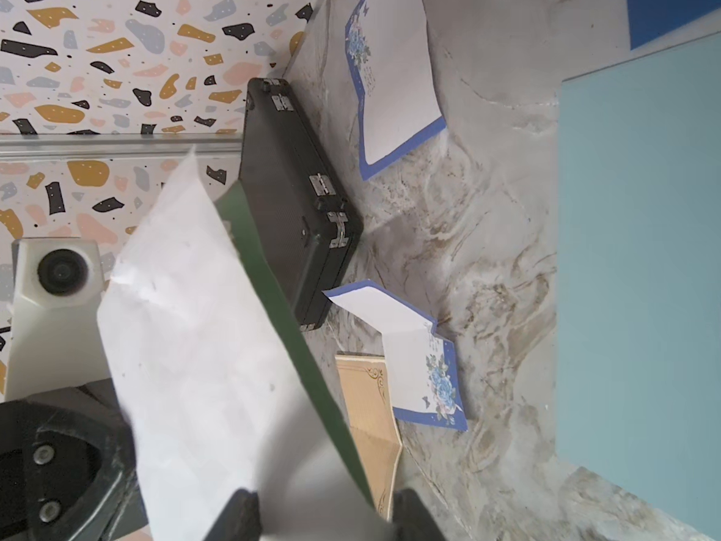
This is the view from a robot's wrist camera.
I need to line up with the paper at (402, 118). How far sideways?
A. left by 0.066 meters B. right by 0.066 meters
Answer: B
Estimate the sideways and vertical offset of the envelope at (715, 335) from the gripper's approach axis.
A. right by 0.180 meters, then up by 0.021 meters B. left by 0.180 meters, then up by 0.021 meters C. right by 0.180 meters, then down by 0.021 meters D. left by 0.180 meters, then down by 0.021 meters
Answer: C
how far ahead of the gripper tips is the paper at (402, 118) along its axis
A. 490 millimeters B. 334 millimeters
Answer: B
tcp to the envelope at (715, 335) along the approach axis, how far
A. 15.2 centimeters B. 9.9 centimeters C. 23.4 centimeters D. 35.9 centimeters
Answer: B
